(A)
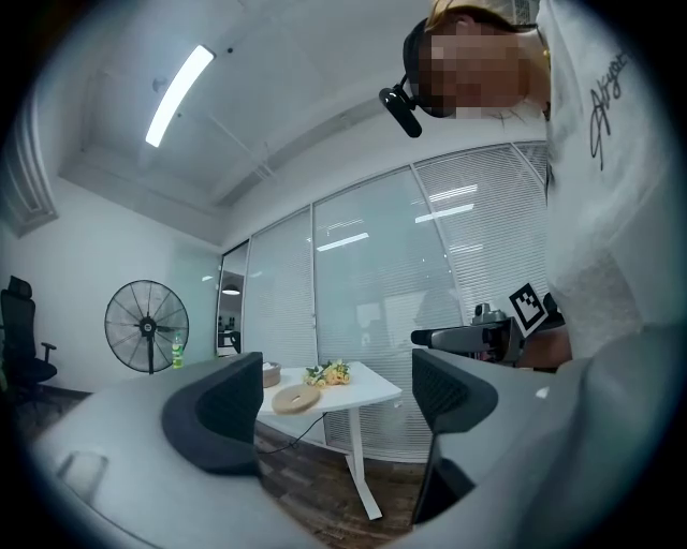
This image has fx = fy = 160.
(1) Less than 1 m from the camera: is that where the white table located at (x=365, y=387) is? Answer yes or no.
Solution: yes
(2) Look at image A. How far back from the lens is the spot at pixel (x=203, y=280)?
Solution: 2.08 m
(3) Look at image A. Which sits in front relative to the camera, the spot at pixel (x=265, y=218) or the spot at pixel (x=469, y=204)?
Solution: the spot at pixel (x=469, y=204)
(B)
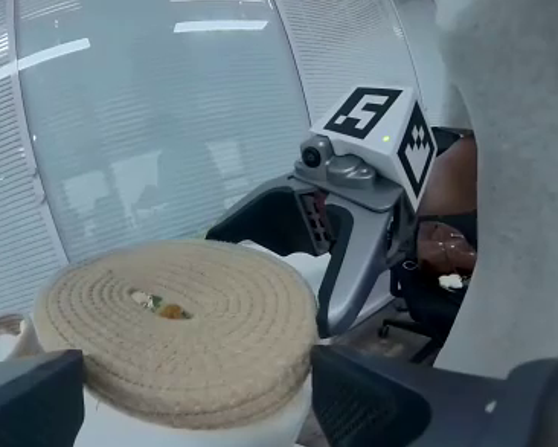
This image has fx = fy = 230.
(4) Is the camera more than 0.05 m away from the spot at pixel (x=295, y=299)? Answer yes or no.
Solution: yes
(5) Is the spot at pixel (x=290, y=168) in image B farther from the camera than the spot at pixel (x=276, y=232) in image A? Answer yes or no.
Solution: no
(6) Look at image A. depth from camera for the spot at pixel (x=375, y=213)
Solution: 1.32 m
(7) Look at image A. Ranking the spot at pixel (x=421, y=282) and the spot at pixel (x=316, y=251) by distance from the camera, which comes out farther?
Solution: the spot at pixel (x=316, y=251)
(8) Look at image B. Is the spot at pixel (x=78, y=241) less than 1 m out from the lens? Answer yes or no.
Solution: yes
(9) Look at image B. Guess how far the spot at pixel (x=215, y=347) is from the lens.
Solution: 0.08 m
